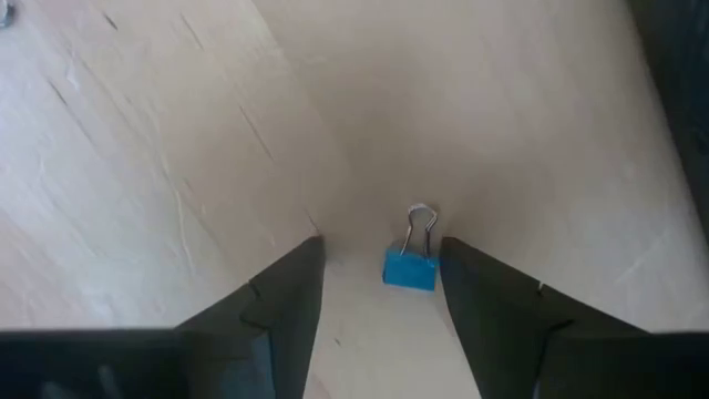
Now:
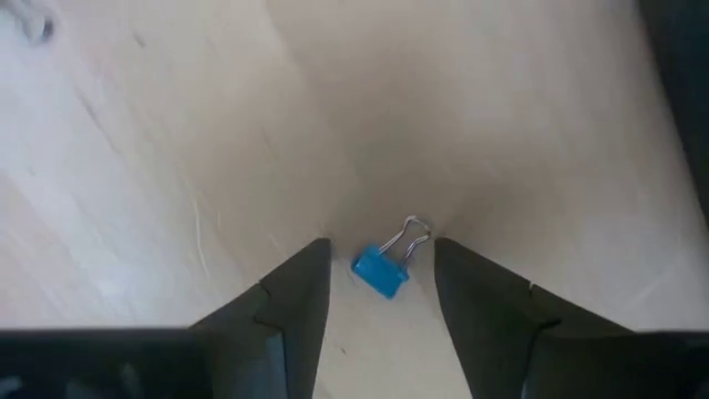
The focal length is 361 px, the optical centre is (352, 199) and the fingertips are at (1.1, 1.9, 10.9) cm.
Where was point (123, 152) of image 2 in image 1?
[98, 140]
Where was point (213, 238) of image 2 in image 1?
[198, 231]
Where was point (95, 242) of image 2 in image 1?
[71, 238]
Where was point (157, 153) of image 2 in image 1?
[136, 141]
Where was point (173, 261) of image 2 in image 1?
[156, 256]
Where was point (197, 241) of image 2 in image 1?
[181, 234]
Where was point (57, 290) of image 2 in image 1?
[32, 292]
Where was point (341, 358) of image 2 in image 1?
[339, 351]
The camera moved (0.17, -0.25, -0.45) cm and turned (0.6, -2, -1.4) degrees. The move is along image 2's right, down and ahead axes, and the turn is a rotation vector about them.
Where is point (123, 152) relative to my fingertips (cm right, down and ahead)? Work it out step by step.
Same point in image 1: (98, 140)
Lens distortion: small
Without the rotation = (98, 140) rotated by (-0.6, 2, 1.4) degrees = (118, 139)
Shift in y = 139 - 152 = -13 px
Pixels from centre = 139 - 199 = -60 px
Depth = (focal length × move down - pixels from centre × move ahead) / shift = (361 × (-0.25) - (-60) × (-0.45)) / (-13) = (-90.25 - 27) / (-13) = -117.25 / (-13) = 9.0 cm
Right of the camera = (x - centre x) × depth / focal length = (123 - 352) × 9.0 / 361 = -5.7 cm
Down from the camera = (y - centre y) × depth / focal length = (152 - 199) × 9.0 / 361 = -1.2 cm
Offset = (right, down, depth) - fingertips = (-5.7, -1.2, 9.0) - (1.1, 1.9, 10.9) = (-6.8, -3.1, -1.9) cm
Between the fingers? no
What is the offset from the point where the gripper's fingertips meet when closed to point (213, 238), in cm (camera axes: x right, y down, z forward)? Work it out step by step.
Same point in image 1: (198, 231)
Lens distortion: small
Without the rotation = (198, 231) rotated by (-0.6, 2, 1.4) degrees = (212, 231)
Shift in y = 231 - 238 = -7 px, too small to triangulate
Depth by eye ≈ 10.3 cm
Right of the camera = (x - centre x) × depth / focal length = (213 - 352) × 10.3 / 361 = -4.0 cm
Down from the camera = (y - centre y) × depth / focal length = (238 - 199) × 10.3 / 361 = 1.1 cm
Offset = (right, down, depth) - fingertips = (-4.0, 1.1, 10.3) - (1.1, 1.9, 10.9) = (-5.1, -0.8, -0.6) cm
Between the fingers? no
